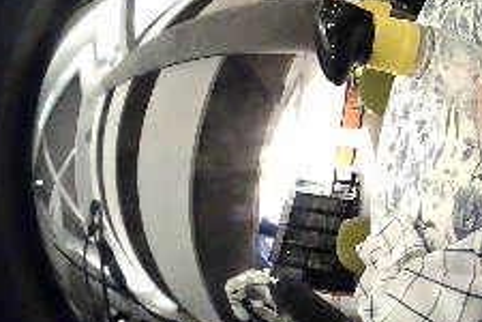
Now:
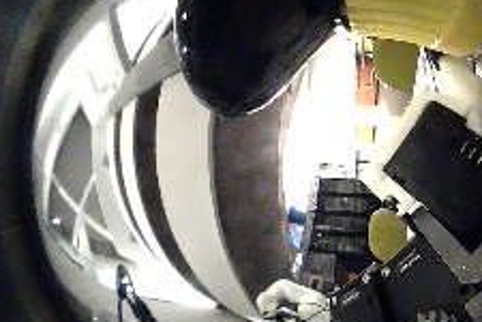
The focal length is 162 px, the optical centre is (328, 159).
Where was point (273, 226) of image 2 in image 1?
[243, 233]
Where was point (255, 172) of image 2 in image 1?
[235, 177]
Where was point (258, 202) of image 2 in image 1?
[232, 206]
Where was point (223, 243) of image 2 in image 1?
[193, 241]
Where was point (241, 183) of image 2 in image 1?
[219, 185]
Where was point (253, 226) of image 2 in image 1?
[225, 230]
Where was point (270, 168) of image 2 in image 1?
[249, 176]
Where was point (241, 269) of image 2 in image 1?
[206, 273]
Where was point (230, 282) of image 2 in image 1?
[194, 284]
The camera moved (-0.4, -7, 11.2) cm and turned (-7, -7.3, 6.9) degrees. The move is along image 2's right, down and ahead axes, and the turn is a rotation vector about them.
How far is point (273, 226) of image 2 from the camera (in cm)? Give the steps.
Match in image 1: (243, 233)
Lens distortion: too large to triangulate
Depth by eye ≈ 281.4 cm
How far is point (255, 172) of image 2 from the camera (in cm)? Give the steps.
Match in image 1: (235, 177)
Lens distortion: too large to triangulate
Depth by eye ≈ 228.8 cm
